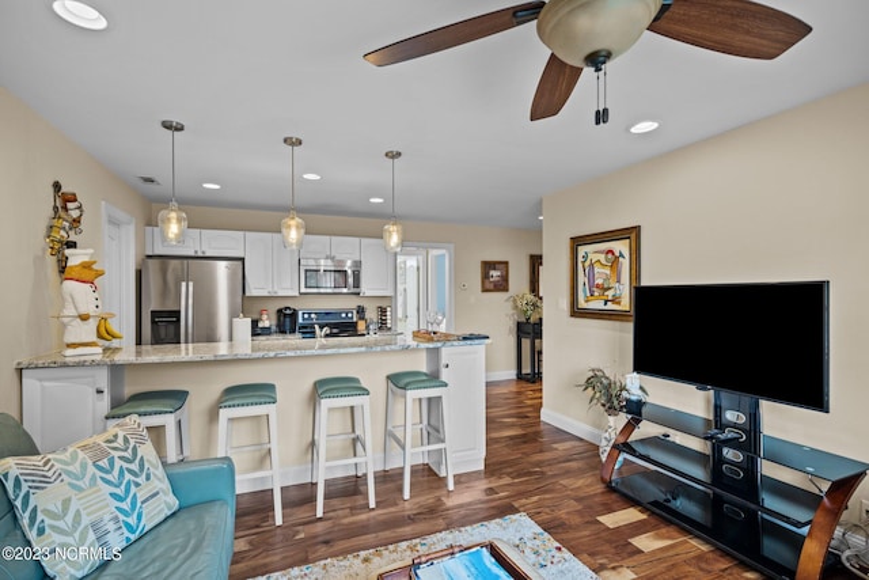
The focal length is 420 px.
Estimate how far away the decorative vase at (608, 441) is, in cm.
320.5
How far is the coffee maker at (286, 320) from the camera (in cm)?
509.8
